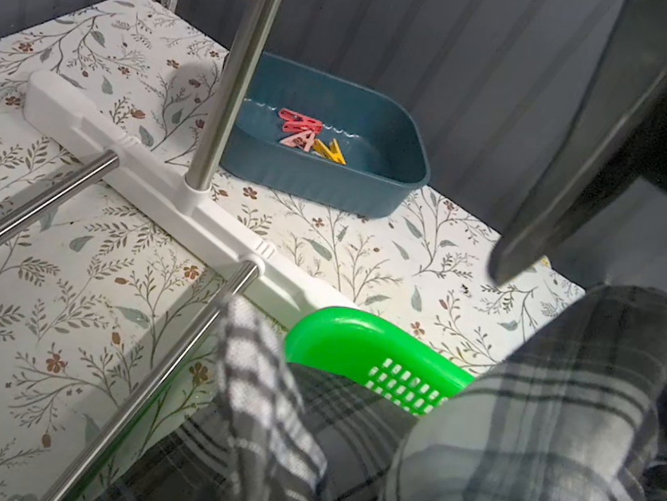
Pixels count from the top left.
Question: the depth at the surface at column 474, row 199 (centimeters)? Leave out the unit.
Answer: 76.3

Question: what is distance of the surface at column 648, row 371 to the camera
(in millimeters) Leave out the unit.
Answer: 134

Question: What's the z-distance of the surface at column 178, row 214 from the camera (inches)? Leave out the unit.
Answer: 17.6

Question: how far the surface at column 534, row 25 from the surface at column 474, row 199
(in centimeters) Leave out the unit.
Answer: 21.9

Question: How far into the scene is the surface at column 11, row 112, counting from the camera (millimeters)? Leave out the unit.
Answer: 463

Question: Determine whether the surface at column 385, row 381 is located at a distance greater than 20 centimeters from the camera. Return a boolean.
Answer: true

